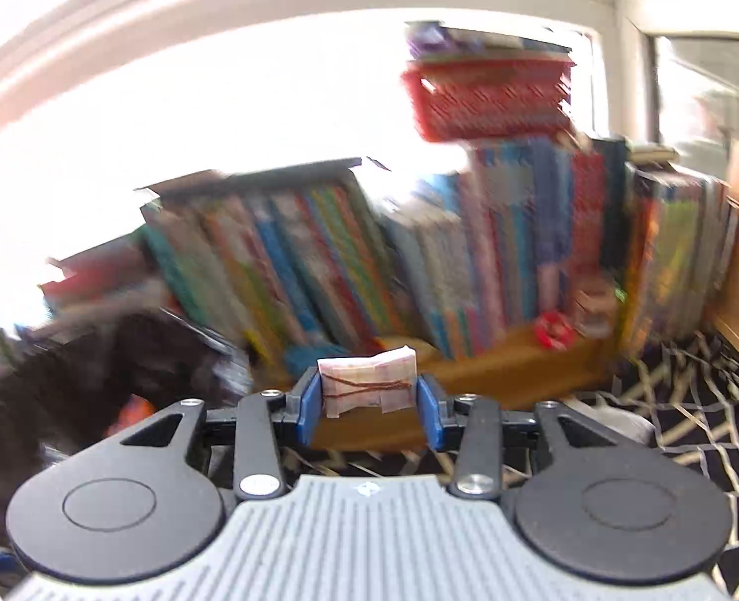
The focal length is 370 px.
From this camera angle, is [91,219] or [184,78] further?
[91,219]

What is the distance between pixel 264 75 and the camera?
16.04 inches

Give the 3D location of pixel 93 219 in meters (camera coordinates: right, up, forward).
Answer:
(-0.451, 0.130, 0.475)

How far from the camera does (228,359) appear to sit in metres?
0.211

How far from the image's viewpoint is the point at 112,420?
0.866ft

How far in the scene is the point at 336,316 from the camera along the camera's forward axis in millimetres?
406

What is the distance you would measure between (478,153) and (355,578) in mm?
350

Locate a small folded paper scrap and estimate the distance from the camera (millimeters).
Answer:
(369, 383), 132 millimeters

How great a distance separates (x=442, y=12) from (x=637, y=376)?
53.6cm

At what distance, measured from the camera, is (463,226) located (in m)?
0.336

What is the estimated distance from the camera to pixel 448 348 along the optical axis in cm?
39.4

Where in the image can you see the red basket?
(488, 101)

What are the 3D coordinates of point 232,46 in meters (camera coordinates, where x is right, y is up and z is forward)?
(-0.175, 0.321, 0.368)

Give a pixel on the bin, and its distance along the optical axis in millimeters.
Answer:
(75, 385), 253 millimeters

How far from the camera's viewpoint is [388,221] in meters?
0.355

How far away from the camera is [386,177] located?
341 millimetres

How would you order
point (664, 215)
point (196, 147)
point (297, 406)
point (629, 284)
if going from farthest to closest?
point (196, 147) → point (629, 284) → point (664, 215) → point (297, 406)

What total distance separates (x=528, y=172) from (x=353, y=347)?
27.2 centimetres

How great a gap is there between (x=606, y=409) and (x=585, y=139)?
0.307 metres

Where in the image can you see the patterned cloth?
(697, 420)

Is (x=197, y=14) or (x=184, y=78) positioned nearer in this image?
(x=197, y=14)
